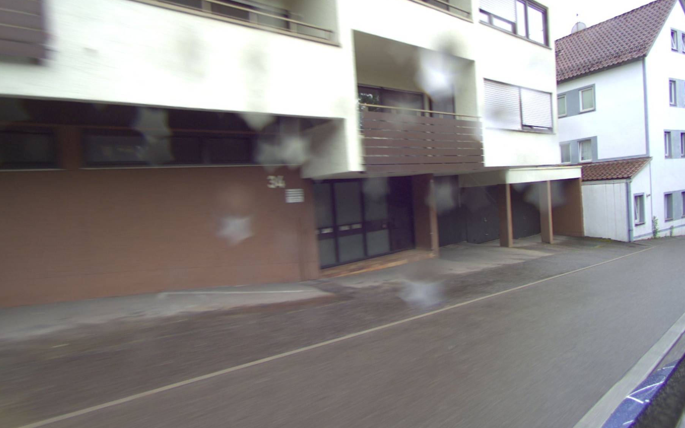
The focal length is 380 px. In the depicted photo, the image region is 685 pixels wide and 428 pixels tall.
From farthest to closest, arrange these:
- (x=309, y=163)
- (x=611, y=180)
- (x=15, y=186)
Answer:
(x=611, y=180)
(x=309, y=163)
(x=15, y=186)

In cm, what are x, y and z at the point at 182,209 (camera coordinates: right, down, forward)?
(-295, -9, 693)

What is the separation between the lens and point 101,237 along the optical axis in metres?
6.14

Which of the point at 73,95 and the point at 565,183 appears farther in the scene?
the point at 565,183

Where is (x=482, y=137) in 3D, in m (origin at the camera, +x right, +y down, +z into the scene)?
(3.50, -1.85, 9.52)

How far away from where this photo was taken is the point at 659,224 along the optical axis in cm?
1786

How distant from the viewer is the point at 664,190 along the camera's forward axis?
18169 mm

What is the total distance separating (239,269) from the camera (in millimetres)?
7564

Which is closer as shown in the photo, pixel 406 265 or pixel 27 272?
pixel 27 272

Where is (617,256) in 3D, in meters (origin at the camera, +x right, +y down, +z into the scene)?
(8.35, 1.26, 11.68)

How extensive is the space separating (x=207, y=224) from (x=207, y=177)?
0.86m

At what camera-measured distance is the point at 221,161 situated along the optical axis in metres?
7.42

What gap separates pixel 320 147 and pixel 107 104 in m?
3.82

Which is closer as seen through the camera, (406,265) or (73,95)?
(73,95)

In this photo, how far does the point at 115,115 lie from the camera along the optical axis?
6167 millimetres

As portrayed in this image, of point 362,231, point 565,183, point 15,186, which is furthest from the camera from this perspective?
point 565,183

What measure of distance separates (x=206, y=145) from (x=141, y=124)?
119 cm

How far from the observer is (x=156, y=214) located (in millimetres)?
6656

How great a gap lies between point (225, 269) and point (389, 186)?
5.48m

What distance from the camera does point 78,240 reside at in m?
5.95

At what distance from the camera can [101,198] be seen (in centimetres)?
614

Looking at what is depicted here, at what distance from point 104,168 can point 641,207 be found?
20.9 metres

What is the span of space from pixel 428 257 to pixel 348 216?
9.11 ft
